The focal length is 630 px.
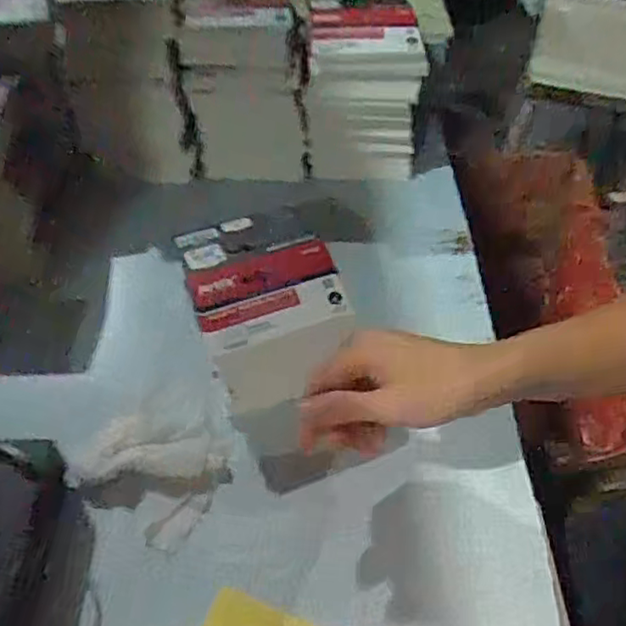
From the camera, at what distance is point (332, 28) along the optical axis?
0.571 meters

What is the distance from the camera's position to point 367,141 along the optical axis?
0.617 metres

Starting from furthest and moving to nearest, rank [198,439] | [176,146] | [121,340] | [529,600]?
1. [176,146]
2. [121,340]
3. [198,439]
4. [529,600]

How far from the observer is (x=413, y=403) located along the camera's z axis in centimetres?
36.4

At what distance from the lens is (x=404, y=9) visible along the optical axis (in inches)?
22.43

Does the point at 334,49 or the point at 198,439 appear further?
the point at 334,49

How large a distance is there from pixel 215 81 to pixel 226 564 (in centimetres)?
40.0

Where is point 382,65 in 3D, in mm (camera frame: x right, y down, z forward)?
(64, -225, 572)

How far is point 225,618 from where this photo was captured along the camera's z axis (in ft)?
1.241

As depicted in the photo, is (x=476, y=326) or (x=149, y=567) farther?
(x=476, y=326)

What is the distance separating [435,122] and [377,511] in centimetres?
37.8

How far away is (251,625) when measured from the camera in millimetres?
377

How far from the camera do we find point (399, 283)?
56.0 centimetres

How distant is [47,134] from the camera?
1.941ft

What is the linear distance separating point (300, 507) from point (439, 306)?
0.716 ft

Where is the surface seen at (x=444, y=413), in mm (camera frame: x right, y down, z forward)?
(75, 58, 363)

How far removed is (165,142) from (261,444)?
315 mm

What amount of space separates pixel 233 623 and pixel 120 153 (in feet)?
1.415

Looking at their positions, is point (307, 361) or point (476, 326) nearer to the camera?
point (307, 361)

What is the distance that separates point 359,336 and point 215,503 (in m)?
0.156

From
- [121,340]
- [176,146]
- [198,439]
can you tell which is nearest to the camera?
[198,439]

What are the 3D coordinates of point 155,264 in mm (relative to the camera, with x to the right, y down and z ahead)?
(-140, -43, 566)

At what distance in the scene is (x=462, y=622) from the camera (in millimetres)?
382
